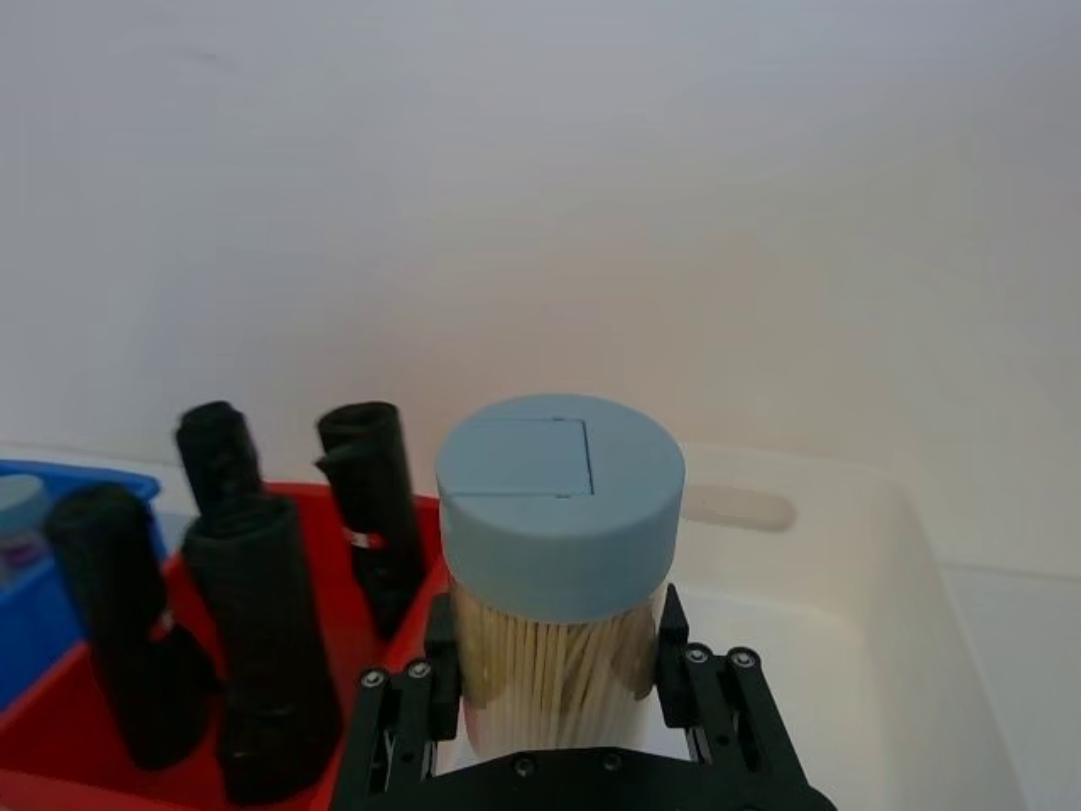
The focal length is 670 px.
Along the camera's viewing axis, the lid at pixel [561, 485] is 11.1 cm out.
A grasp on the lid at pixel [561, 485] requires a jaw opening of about 4.0 cm.
